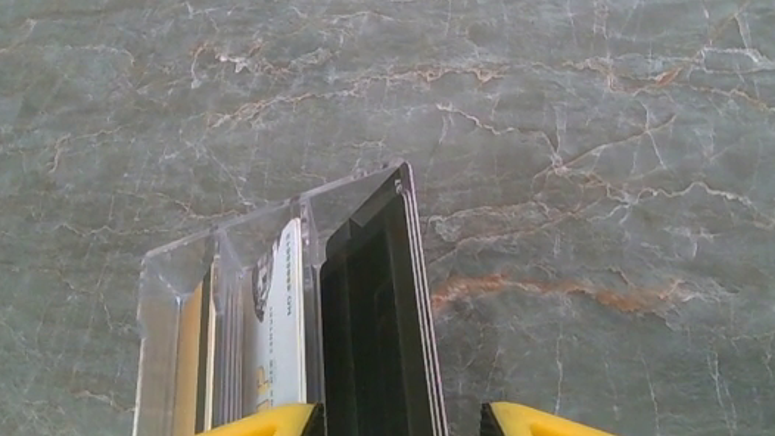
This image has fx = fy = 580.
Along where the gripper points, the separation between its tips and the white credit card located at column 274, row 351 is 0.06 m.
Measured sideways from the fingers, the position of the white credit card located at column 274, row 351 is 0.04 m to the left.
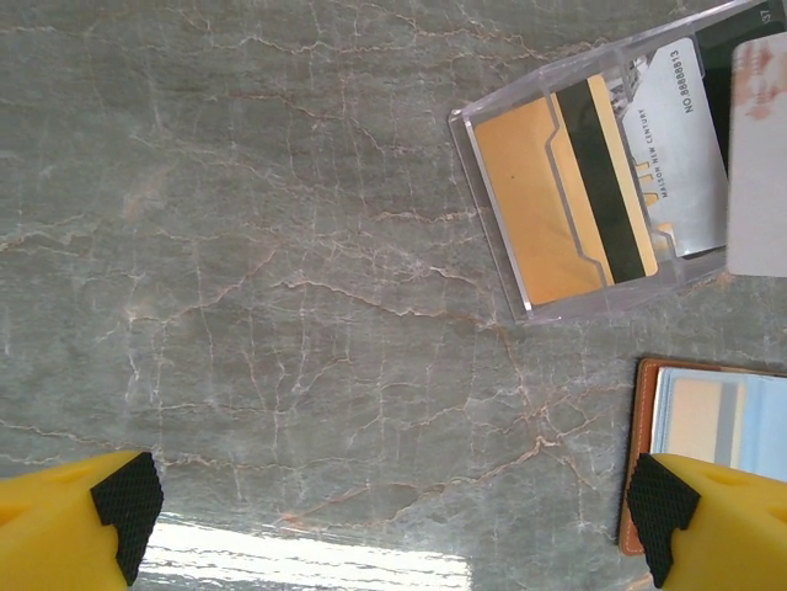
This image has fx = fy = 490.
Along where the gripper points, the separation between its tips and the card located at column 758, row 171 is 0.11 m.
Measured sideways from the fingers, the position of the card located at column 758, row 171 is 0.13 m to the right.
